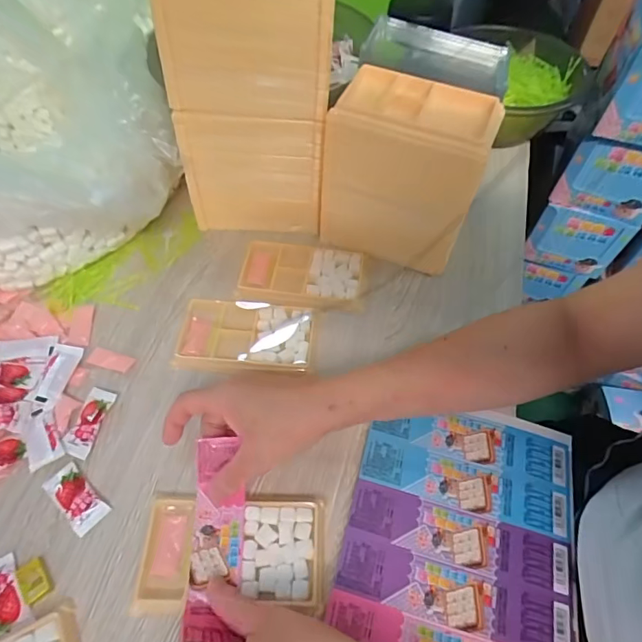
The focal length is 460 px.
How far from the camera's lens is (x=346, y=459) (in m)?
0.388

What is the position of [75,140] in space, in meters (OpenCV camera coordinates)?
(-0.242, -0.178, 0.453)

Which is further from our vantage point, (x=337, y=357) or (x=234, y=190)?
(x=234, y=190)

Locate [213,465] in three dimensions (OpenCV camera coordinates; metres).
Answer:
(-0.084, 0.113, 0.359)

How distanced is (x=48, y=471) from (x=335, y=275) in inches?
12.32

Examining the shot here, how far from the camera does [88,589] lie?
330 mm

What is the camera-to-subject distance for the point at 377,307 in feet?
1.541

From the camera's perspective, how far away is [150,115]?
0.434 m

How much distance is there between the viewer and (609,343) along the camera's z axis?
0.340 meters

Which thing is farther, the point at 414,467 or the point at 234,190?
the point at 234,190

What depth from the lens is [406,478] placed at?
37.4 cm

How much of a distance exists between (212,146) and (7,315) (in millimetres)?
265

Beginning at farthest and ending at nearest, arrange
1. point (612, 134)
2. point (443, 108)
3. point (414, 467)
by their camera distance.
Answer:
point (612, 134), point (443, 108), point (414, 467)

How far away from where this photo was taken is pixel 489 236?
51.6 cm

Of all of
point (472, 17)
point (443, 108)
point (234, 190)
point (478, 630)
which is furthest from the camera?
point (472, 17)

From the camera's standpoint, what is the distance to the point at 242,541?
339 millimetres

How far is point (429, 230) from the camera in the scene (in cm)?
46.1

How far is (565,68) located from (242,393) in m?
0.645

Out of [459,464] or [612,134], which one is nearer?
[459,464]

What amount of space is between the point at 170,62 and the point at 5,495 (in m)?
0.378

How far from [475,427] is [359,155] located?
0.262 meters

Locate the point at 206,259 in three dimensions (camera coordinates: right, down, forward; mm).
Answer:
(-128, -69, 513)

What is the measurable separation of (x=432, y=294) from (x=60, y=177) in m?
0.375
